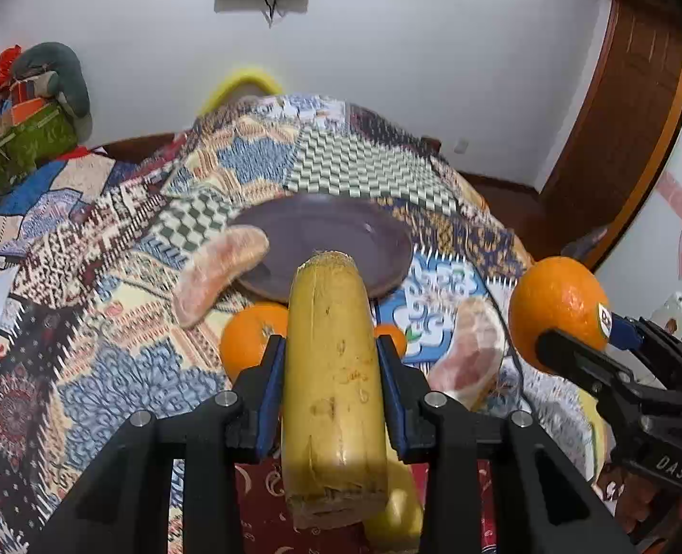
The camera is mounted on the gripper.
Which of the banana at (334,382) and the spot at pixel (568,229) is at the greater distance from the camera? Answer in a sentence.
I think the spot at pixel (568,229).

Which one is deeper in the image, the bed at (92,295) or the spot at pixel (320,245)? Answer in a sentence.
It's the spot at pixel (320,245).

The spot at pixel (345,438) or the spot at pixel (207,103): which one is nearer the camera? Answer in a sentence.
The spot at pixel (345,438) is closer to the camera.

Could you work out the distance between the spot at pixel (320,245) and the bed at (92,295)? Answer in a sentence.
That's roughly 9.1 inches.

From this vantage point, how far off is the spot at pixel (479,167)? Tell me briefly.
Close to 68.5 inches.

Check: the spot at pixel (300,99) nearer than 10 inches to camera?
no

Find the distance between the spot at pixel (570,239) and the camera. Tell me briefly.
About 62.1 inches from the camera.

